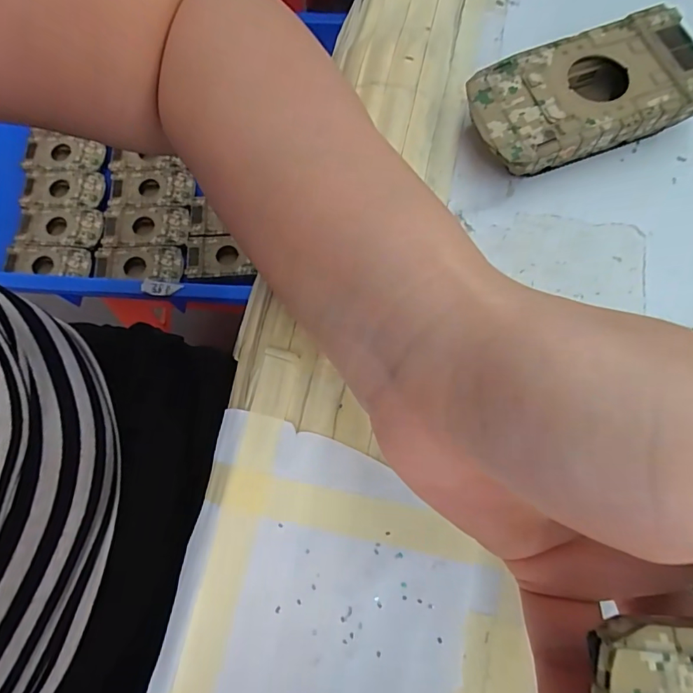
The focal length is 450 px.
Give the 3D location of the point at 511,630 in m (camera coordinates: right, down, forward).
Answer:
(0.057, 0.098, 0.155)

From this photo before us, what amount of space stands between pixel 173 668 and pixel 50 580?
0.393 ft

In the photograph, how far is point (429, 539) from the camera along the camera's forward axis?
16.5 centimetres

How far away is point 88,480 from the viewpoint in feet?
0.825

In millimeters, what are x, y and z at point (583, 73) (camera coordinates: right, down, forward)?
(104, -119, 204)

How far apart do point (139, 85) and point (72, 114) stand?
3.1cm

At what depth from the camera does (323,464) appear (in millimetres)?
171

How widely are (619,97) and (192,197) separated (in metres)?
0.456

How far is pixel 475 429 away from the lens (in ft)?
0.286

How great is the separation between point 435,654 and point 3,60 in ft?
0.871

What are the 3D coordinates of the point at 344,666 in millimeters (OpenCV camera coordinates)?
(-1, 110, 154)

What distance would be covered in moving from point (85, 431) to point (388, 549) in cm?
19.4

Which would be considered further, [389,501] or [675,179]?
[675,179]

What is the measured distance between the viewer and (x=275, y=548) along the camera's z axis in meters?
0.164

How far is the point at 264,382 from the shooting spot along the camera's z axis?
181 millimetres

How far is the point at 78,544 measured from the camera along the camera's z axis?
24.2 cm

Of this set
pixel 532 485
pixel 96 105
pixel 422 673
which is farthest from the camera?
pixel 96 105

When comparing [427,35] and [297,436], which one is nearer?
[297,436]

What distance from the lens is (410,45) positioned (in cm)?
22.4

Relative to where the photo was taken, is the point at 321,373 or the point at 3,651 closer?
the point at 321,373

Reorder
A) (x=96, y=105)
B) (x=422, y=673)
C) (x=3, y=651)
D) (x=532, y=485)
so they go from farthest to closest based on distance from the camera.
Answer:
(x=3, y=651)
(x=96, y=105)
(x=422, y=673)
(x=532, y=485)

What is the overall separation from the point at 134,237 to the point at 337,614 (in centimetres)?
48.2

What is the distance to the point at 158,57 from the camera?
19.3cm
